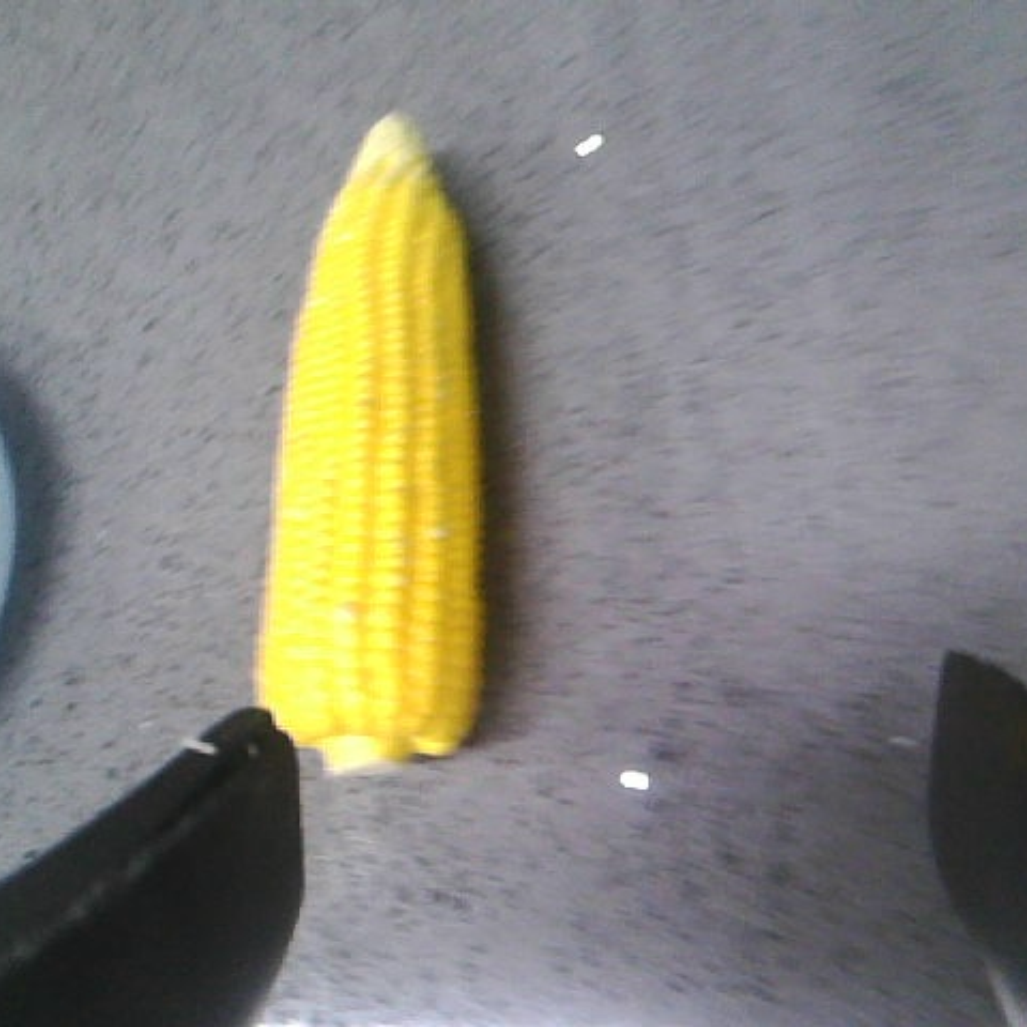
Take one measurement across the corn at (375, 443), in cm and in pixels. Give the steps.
Physical span ≈ 4.7 cm
Opposite edges: (281, 439), (475, 449)
Span in pixels = √((475 - 281)² + (449 - 439)²) = 194 px
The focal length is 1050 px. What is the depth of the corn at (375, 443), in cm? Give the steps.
Depth = focal length · physical span / span in pixels = 1050 · 4.7 / 194 = 25.4 cm
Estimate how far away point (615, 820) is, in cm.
25.3
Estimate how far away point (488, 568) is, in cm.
28.3
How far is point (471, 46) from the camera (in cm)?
35.7
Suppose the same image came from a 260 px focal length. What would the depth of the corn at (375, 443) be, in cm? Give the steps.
Depth = focal length · physical span / span in pixels = 260 · 4.7 / 194 = 6.3 cm
